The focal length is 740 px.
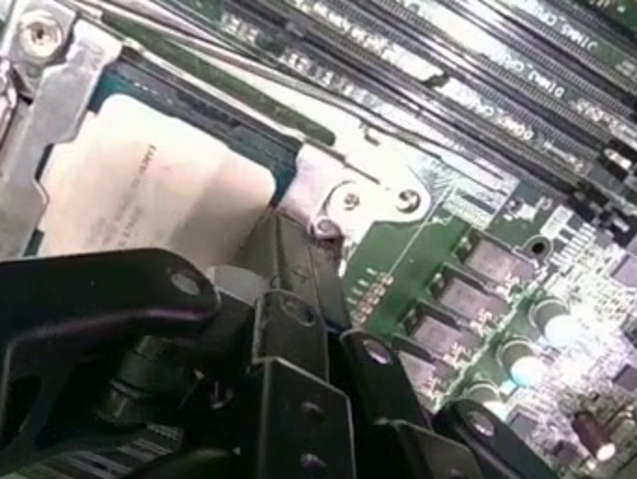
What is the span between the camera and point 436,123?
0.16 metres

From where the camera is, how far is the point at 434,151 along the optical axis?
162 mm

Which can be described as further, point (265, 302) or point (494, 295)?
point (494, 295)

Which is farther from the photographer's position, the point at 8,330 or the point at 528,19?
the point at 528,19

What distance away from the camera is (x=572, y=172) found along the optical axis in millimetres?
165

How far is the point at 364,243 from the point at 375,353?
1.71 inches

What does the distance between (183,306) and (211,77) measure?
60 mm

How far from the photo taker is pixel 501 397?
7.38 inches

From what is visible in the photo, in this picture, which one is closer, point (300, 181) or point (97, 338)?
point (97, 338)

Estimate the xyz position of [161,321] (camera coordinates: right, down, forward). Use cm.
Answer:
(-2.3, 1.2, 10.3)

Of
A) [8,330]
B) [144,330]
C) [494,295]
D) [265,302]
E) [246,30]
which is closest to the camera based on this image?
[8,330]

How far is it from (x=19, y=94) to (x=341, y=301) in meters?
0.08

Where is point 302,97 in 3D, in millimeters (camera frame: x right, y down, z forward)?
(-4, -29, 154)

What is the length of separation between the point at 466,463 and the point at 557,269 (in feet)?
0.28

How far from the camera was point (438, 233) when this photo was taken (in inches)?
6.68

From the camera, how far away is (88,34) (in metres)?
0.14

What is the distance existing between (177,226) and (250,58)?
37 mm

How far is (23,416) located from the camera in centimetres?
9.2

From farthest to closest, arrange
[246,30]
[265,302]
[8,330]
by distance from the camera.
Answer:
[246,30] → [265,302] → [8,330]

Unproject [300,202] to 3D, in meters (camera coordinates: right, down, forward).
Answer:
(-0.004, -0.008, 0.157)

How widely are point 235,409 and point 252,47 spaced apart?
0.261 feet

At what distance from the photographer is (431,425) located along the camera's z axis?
0.381ft

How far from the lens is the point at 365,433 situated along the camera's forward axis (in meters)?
0.11
